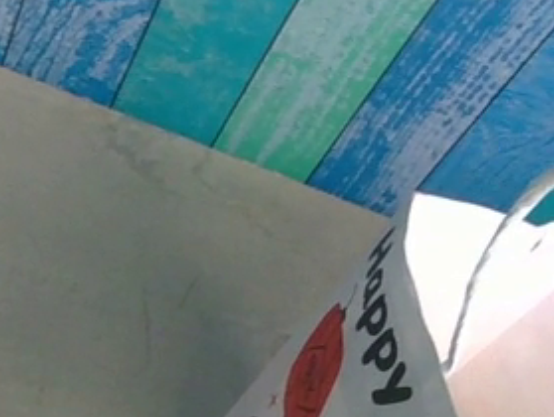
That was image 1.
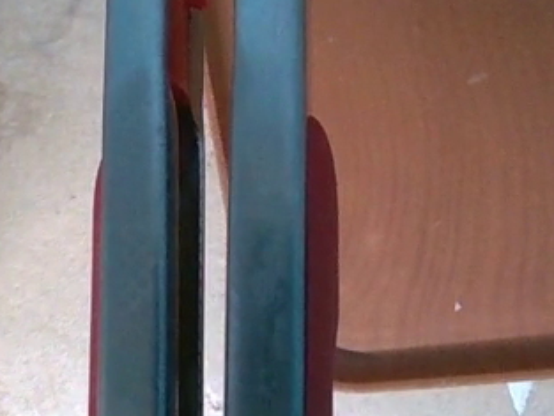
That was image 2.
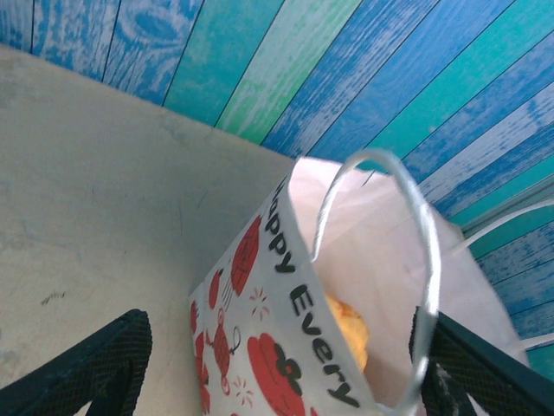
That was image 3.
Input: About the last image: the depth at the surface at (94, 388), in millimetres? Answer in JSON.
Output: {"answer_mm": 69}
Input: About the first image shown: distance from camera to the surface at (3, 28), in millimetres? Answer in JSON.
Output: {"answer_mm": 605}
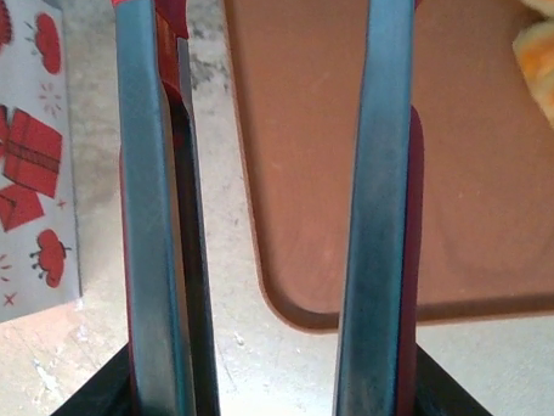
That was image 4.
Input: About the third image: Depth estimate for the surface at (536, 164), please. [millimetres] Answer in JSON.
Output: {"answer_mm": 749}
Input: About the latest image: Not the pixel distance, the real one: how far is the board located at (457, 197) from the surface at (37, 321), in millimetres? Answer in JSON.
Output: {"answer_mm": 295}
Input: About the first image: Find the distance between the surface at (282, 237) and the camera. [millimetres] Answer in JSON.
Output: {"answer_mm": 636}
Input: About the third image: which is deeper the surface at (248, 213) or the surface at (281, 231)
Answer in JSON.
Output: {"answer": "surface at (248, 213)"}
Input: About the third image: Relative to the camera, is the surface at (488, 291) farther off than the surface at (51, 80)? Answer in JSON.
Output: {"answer": false}
